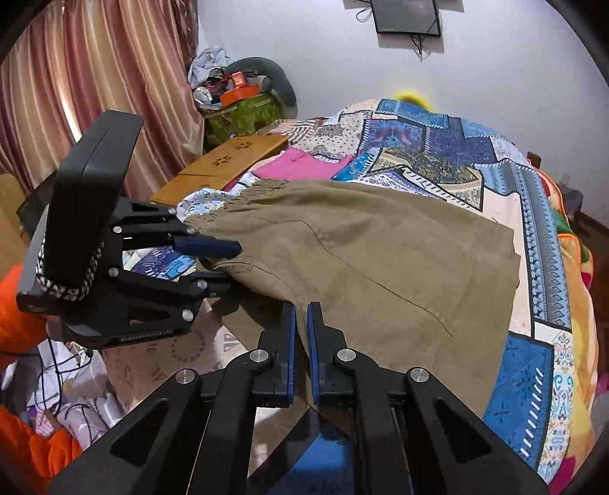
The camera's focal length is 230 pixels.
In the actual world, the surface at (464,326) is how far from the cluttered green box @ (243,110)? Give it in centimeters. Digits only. 164.1
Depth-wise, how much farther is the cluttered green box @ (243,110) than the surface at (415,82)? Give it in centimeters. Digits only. 30.9
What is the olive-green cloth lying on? A bed with a patchwork cover.
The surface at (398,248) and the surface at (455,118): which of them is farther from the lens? surface at (455,118)
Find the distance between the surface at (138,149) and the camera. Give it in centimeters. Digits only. 121.2
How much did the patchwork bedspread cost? Can't tell from the photo.
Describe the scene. A bed with a colourful patchwork cover has an olive-green cloth spread on it, with a folded pink cloth and a flat brown box further back. Black gripper fingers reach in from the bottom, and another black gripper device at the left is pinching the edge of the green cloth. Striped curtains and a pile of assorted items are in the background against a pale wall.
